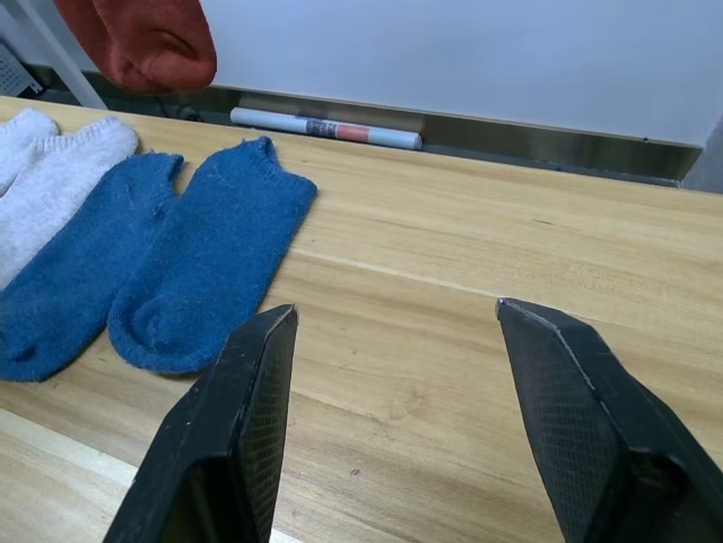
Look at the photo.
From where the camera stands, is point (382,256) or point (365,499) closer? Use a full sentence.
Answer:
Between point (382,256) and point (365,499), the one closer to the camera is point (365,499).
Distance between point (382,256) and point (461,503) please
Use a full sentence.
Answer:
The distance separating point (382,256) and point (461,503) is roughly 13.9 cm.
Give the depth of point (577,261) relative to the camera. Use a full sentence.
Answer:
Point (577,261) appears at a camera distance of 24.6 cm.
Can you tell me which is farther away, point (375,204) or point (461,503)? Use a full sentence.
Answer:
Of point (375,204) and point (461,503), the one farther from the camera is point (375,204).
distance from camera to point (72,360)? Use a full sentence.
Answer:
The camera depth at point (72,360) is 25.6 cm.
